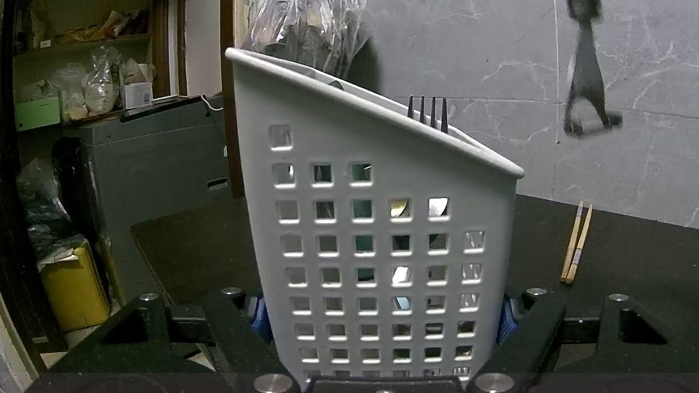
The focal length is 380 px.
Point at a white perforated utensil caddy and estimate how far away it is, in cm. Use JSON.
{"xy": [376, 240], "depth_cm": 9.4}
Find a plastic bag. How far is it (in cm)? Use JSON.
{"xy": [310, 12], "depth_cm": 56.4}
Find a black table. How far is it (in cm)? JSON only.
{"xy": [658, 280], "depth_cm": 27.5}
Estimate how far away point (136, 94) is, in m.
1.533
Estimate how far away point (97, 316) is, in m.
1.197
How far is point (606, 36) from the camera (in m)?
0.414
